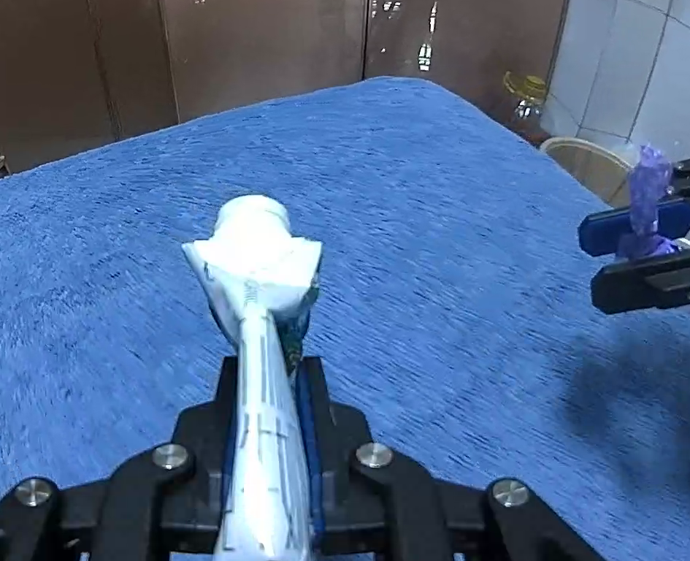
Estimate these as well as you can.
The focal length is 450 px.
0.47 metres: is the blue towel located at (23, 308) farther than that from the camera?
no
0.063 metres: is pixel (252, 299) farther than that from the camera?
yes
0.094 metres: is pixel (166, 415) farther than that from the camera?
yes
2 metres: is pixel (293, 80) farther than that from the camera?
no
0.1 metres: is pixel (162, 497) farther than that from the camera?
no
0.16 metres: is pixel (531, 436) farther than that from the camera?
yes
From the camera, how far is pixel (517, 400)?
0.210 metres
